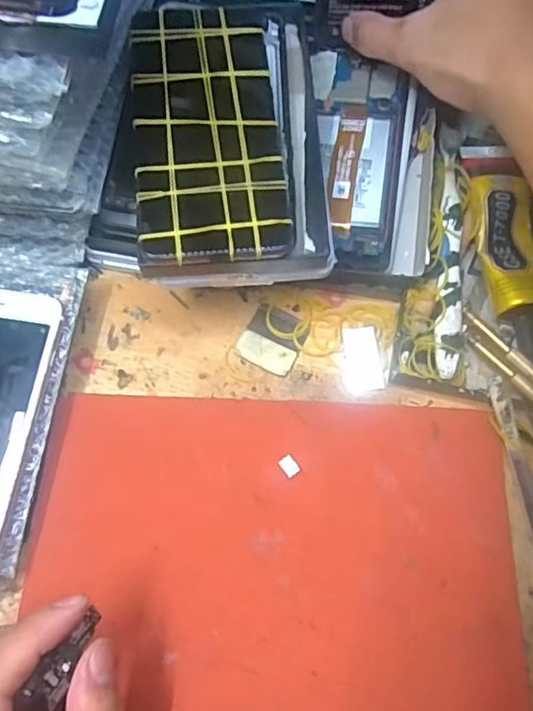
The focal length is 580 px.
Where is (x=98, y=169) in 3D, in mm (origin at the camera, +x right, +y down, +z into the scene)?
(-93, -103, 322)

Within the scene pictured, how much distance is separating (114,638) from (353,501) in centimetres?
14.0

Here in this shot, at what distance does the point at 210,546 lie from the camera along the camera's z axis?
30.4 centimetres

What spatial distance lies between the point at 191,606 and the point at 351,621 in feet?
0.268

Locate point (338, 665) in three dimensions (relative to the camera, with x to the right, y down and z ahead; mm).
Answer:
(36, 154, 282)

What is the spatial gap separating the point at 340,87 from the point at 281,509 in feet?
0.887

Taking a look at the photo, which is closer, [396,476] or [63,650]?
[63,650]

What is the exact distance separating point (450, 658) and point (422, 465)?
9.7 cm

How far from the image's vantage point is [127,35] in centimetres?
32.6

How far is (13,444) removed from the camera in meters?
0.296

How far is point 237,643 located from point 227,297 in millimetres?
198

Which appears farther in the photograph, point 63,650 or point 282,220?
point 282,220

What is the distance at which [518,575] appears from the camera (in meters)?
0.303

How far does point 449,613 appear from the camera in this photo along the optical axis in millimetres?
291

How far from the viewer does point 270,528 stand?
30.8 centimetres

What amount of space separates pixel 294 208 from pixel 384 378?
11.2 centimetres

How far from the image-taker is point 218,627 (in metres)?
0.289

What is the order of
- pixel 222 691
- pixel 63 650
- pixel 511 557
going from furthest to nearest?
pixel 511 557 > pixel 222 691 > pixel 63 650

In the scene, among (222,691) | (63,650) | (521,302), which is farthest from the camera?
(521,302)

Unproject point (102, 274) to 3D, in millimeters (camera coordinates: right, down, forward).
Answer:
(-105, -52, 370)

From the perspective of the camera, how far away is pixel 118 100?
1.103 feet

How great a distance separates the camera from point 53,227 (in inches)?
13.36

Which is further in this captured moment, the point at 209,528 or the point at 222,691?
the point at 209,528
